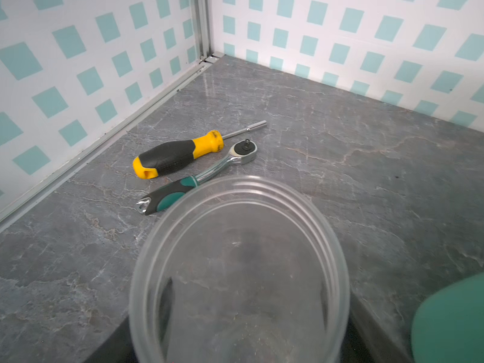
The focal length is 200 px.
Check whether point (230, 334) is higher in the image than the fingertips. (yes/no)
no
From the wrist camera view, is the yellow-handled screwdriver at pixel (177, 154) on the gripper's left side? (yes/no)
yes
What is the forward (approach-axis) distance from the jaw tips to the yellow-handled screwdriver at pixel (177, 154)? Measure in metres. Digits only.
0.156
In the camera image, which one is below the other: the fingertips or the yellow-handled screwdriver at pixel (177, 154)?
the fingertips
